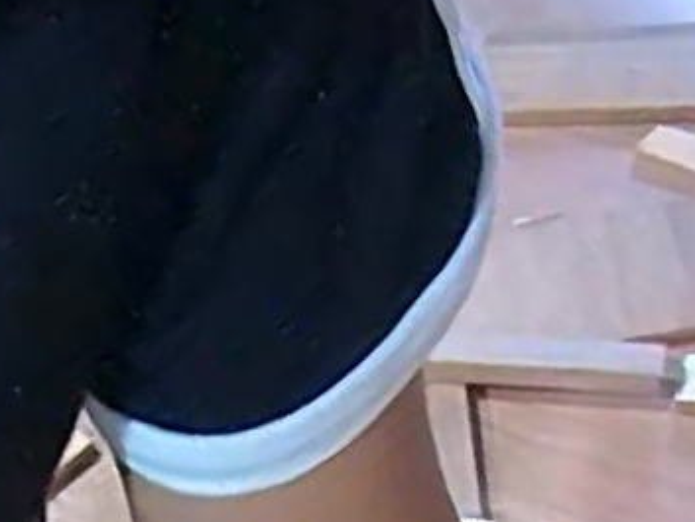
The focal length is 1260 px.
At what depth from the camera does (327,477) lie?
276 mm

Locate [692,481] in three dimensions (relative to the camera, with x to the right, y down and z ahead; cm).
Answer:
(19.0, 12.2, 67.9)

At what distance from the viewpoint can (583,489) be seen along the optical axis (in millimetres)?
687

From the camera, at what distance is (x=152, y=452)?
262 millimetres

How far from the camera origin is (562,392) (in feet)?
2.391

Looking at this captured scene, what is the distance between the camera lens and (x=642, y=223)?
83.3 centimetres

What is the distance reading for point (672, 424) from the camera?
707 mm

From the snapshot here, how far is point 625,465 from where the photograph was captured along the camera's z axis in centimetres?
69.4

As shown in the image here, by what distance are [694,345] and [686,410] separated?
0.054 m

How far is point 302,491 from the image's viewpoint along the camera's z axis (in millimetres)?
276

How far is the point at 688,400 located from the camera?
2.364 feet

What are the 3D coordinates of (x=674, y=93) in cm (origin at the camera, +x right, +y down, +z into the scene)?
(26.3, -13.4, 98.1)

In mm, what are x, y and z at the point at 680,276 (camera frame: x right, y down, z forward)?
(217, 11, 798)
